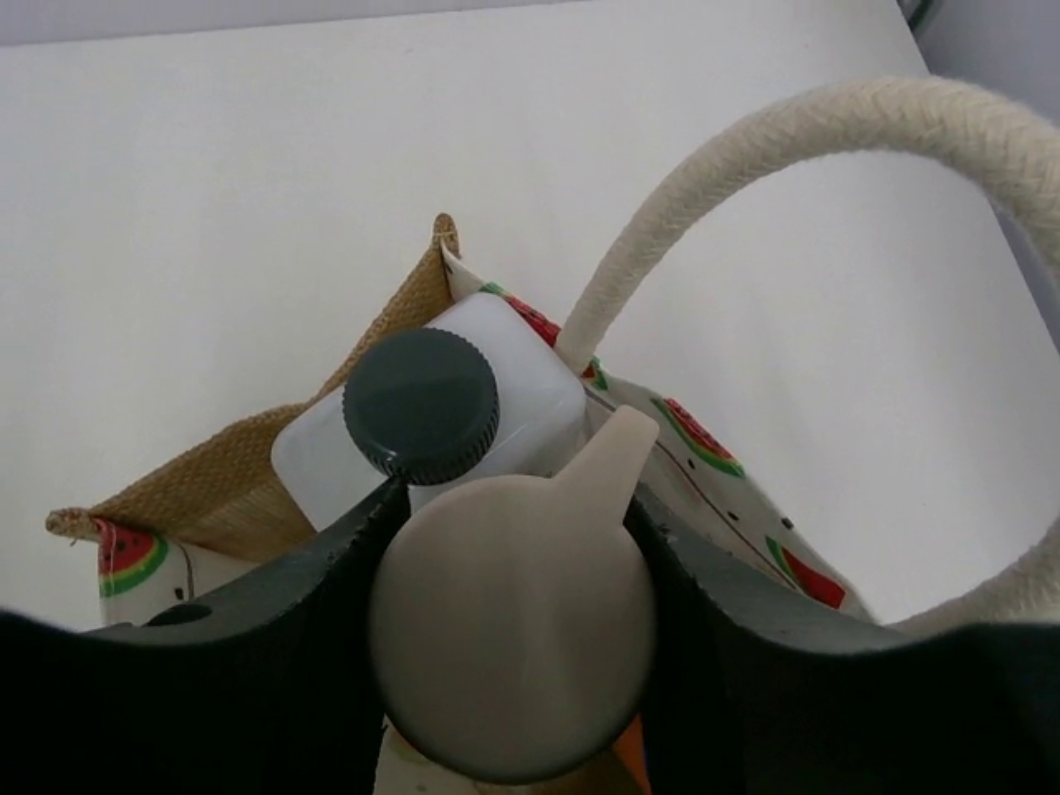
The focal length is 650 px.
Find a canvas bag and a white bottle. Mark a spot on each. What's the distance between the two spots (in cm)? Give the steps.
Canvas bag: at (951, 123), depth ≈ 8.0 cm
White bottle: at (436, 423), depth ≈ 14.3 cm
Gap in the image plane ≈ 8.3 cm
Depth gap = 14.3 - 8.0 = 6.3 cm
Total distance = √(gap in the image plane² + depth gap²) = √(8.3² + 6.3²) = 10.4 cm
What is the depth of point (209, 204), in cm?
37.5
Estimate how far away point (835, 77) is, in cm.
42.2
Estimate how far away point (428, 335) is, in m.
0.152
